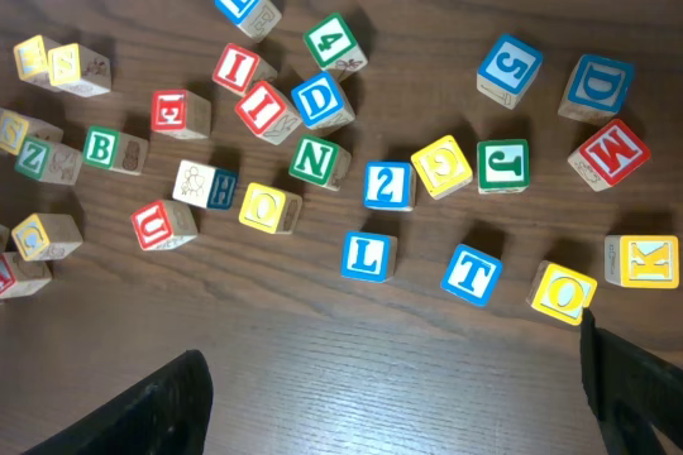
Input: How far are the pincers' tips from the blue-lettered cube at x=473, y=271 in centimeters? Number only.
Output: 16.9
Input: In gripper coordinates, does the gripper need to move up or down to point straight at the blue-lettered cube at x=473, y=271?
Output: down
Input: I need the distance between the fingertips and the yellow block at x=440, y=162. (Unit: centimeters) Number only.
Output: 18.6
